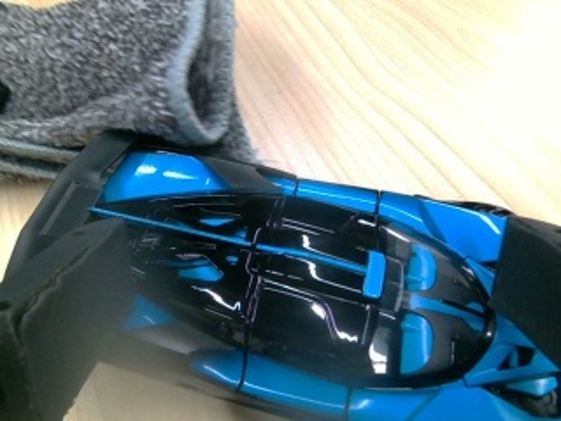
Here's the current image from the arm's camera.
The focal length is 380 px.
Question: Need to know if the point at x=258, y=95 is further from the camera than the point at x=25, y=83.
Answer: Yes

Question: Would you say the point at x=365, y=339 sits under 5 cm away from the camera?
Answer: No

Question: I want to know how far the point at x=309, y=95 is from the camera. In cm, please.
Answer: 16.9 cm

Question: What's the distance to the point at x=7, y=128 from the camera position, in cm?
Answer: 12.0 cm

